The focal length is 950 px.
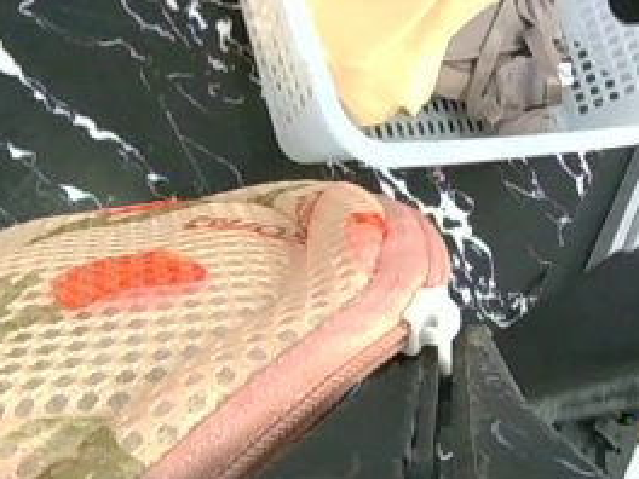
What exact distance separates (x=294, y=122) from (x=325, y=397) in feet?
1.484

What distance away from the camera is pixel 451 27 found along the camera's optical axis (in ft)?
1.882

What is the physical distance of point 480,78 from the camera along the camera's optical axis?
2.131 ft

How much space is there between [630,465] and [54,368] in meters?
0.623

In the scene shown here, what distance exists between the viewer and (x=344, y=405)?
0.342ft

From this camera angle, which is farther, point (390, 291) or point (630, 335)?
point (630, 335)

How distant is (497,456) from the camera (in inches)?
3.46

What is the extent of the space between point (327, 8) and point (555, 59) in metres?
0.188

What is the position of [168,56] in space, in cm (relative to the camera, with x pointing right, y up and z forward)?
(-8.6, 10.7, 56.6)

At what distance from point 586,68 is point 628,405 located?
2.015 feet

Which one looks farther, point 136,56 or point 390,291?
point 136,56

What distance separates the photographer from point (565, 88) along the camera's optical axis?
0.680 m

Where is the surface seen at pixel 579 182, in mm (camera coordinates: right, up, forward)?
(209, 46, 740)

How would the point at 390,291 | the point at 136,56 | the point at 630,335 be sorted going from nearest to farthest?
the point at 390,291
the point at 630,335
the point at 136,56

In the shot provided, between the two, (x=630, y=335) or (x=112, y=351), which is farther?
(x=630, y=335)

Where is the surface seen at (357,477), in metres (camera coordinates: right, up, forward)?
(0.003, -0.021, 0.084)

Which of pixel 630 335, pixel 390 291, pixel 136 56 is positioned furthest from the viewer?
pixel 136 56

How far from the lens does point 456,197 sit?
0.658 meters

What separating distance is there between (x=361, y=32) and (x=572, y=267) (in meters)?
0.259

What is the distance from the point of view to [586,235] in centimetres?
72.4

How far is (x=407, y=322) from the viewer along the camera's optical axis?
0.394 feet

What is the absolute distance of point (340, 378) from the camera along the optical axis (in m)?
0.111

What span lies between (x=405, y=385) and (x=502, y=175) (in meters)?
0.597
